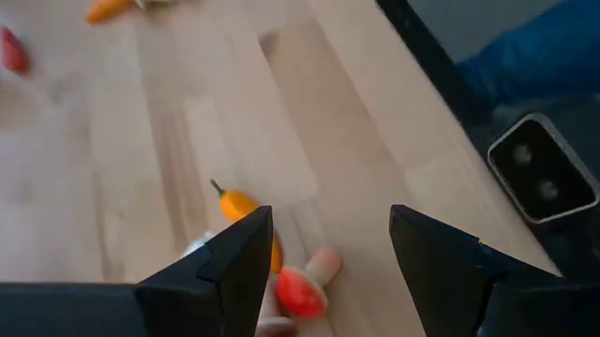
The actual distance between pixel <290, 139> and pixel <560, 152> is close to 13.3cm.
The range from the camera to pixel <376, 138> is 18.5cm.
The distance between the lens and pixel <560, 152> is 12.0cm.
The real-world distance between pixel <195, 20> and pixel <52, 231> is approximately 18.6cm.
